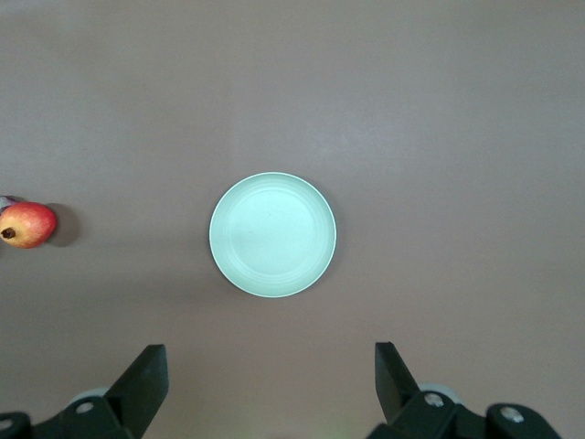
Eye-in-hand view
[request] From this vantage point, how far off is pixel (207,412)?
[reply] 69.3 cm.
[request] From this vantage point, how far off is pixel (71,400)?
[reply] 68.1 cm.
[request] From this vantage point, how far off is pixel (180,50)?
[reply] 61.1 cm.
